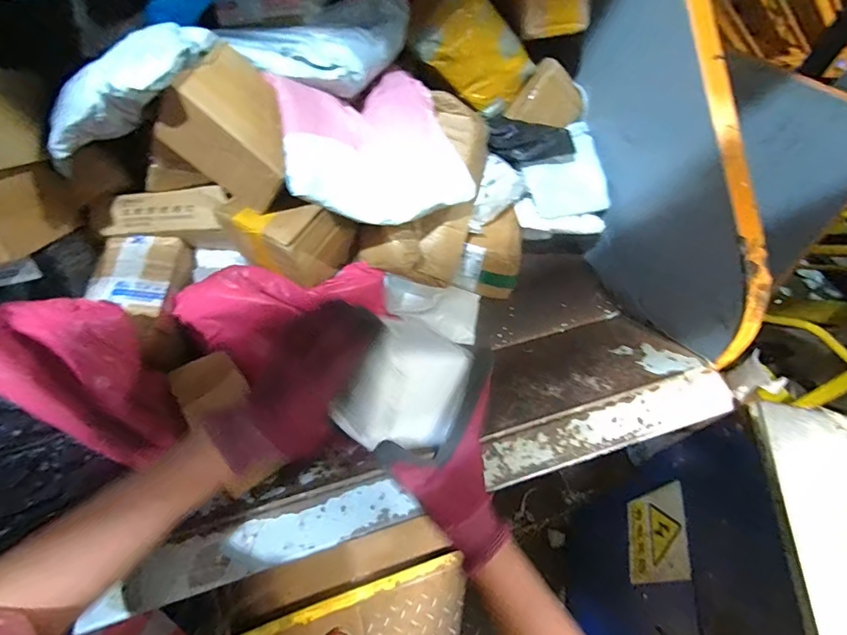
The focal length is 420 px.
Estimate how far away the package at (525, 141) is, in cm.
74.8
